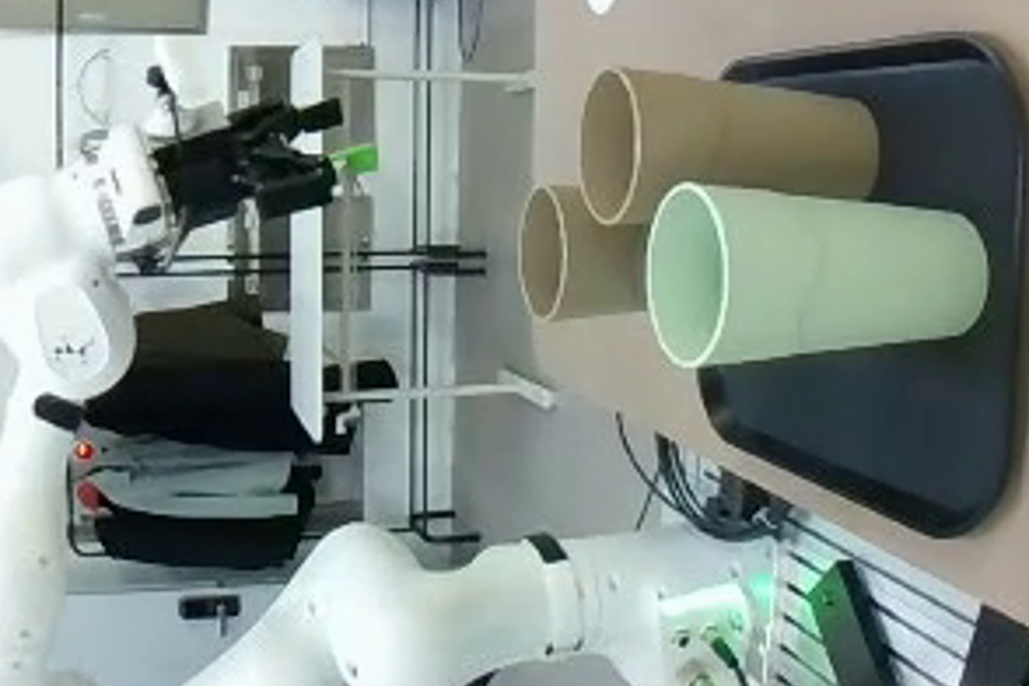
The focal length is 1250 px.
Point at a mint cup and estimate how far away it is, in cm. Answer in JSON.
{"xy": [761, 274], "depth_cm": 55.0}
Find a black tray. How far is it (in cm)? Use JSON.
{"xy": [908, 428], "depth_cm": 67.2}
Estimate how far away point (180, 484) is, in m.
4.22
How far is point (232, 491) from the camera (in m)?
4.25
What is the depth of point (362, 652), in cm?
104.4
